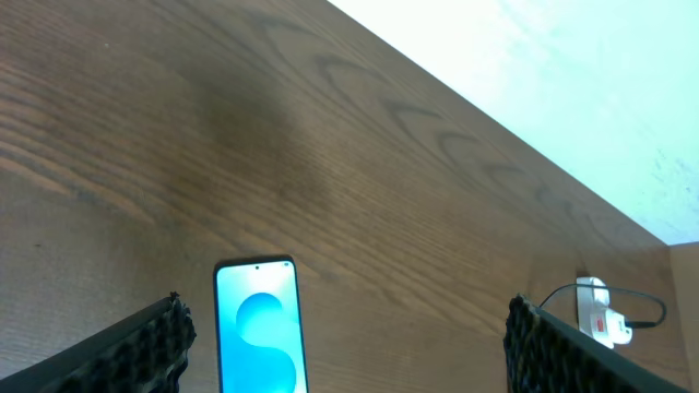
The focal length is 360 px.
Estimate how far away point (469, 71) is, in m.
0.528
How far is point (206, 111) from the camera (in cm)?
34.4
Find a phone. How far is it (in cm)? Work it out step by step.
Pixel: (256, 283)
Opposite edges: (216, 328), (301, 323)
Size in the image = √((301 - 216)² + (328 - 323)²) = 85 px
True size ≈ 7.5 cm
Depth = focal length · true size / size in the image = 360 · 7.5 / 85 = 31.8 cm
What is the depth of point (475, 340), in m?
0.457
